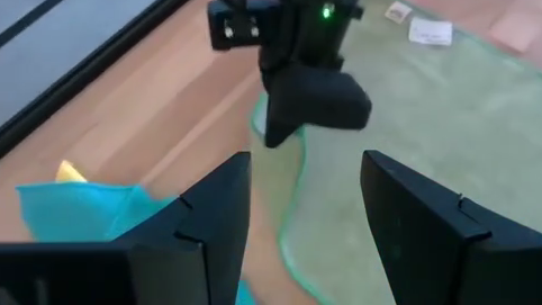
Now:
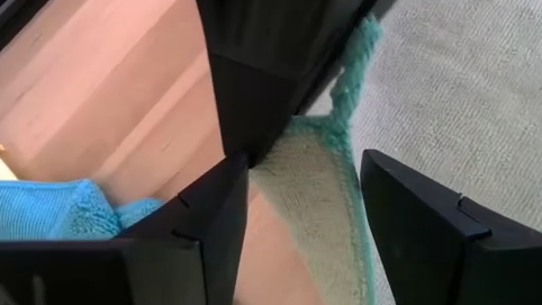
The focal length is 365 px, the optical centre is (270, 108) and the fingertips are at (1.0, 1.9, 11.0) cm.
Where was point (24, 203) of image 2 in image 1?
[96, 198]
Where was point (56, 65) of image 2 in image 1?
[114, 112]
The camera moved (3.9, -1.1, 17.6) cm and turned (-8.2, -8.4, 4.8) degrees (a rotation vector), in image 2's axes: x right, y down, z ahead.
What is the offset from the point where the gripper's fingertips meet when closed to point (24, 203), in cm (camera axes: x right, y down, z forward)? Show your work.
Match in image 1: (96, 198)
Lens distortion: small
Without the rotation = (96, 198) rotated by (8.2, 8.4, -4.8) degrees = (167, 152)
Parallax in x = 167 - 24 = 143 px
Pixels from centre = 167 - 270 = -103 px
Depth = (focal length * move right - pixels from centre * move ahead) / parallax = (365 * 3.9 - (-103) * 17.6) / 143 = (1423.5 - (-1812.8)) / 143 = 3236.3 / 143 = 22.6 cm
Right of the camera ≈ -15.4 cm
Down from the camera ≈ 5.9 cm
From the fingertips = (right, down, depth) - fingertips = (-15.4, 5.9, 22.6) - (1.0, 1.9, 11.0) = (-16.4, 4.0, 11.6) cm
If I closed now, would that point be between the fingertips? no
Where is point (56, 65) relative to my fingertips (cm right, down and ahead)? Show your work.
Match in image 1: (114, 112)
Lens distortion: small
Without the rotation = (114, 112) rotated by (8.2, 8.4, -4.8) degrees = (172, 71)
Parallax in x = 172 - 56 = 116 px
Pixels from centre = 172 - 270 = -98 px
Depth = (focal length * move right - pixels from centre * move ahead) / parallax = (365 * 3.9 - (-98) * 17.6) / 116 = (1423.5 - (-1724.8)) / 116 = 3148.3 / 116 = 27.1 cm
Right of the camera = (x - centre x) * depth / focal length = (56 - 270) * 27.1 / 365 = -15.9 cm
Down from the camera = (y - centre y) * depth / focal length = (65 - 108) * 27.1 / 365 = -3.2 cm
From the fingertips = (right, down, depth) - fingertips = (-15.9, -3.2, 27.1) - (1.0, 1.9, 11.0) = (-16.9, -5.1, 16.1) cm
If I closed now, would that point be between the fingertips? no
